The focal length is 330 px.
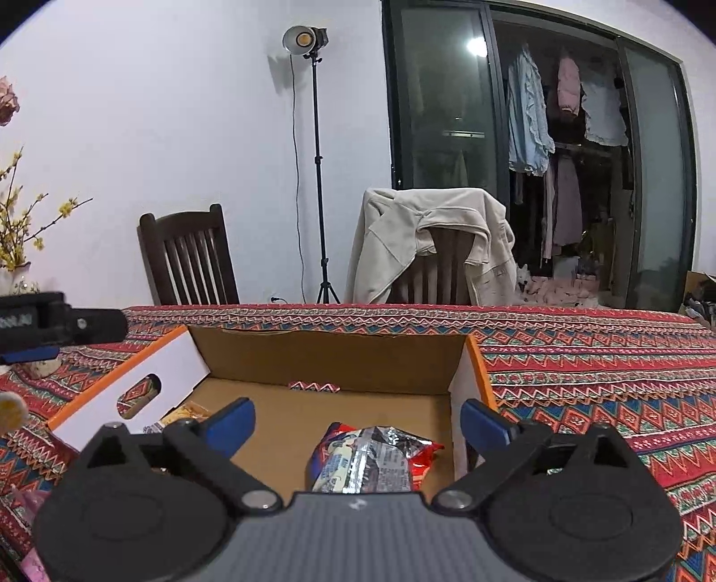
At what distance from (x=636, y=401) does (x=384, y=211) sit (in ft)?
3.142

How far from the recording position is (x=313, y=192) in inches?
66.39

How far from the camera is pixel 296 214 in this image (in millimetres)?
1710

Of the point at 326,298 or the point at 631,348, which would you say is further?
the point at 326,298

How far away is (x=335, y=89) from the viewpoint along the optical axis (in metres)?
1.505

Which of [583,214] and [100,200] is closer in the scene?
[100,200]

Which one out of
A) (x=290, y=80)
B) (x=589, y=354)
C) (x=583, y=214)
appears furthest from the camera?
(x=583, y=214)

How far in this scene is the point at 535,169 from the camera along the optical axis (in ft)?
6.676

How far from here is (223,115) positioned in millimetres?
1053

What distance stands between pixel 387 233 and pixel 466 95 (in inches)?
51.20

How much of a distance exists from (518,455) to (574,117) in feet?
9.592

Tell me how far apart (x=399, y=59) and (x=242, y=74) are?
958 millimetres

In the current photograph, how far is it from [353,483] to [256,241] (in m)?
1.363

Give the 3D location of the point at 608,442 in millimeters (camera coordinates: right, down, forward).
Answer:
(68, 32, 67)

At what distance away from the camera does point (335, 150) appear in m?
1.630

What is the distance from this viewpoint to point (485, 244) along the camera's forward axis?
101.9 centimetres

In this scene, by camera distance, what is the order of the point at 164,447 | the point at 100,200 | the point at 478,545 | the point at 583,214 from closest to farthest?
the point at 478,545
the point at 164,447
the point at 100,200
the point at 583,214

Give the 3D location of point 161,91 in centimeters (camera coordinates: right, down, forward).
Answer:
(-61.3, -72.2, 71.0)

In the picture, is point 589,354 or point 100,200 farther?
point 100,200

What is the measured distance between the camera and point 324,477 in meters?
0.192

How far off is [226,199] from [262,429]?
1.111 meters

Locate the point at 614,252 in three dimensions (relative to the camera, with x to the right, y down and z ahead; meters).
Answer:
(2.836, -0.780, 2.828)

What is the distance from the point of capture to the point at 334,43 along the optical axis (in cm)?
139.6
